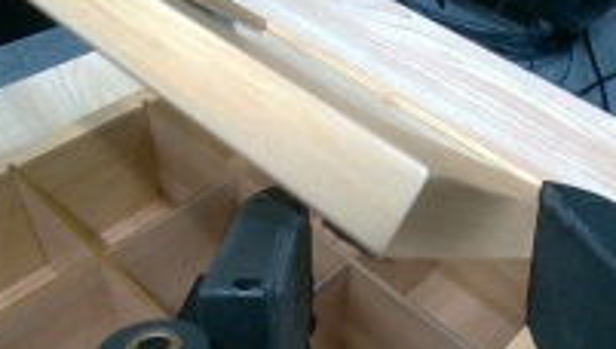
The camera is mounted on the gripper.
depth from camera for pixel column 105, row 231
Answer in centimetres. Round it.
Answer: It's 36 cm away.
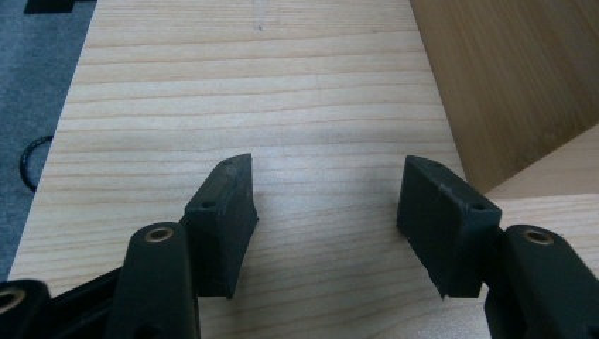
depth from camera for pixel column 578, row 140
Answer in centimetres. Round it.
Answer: It's 7 cm away.
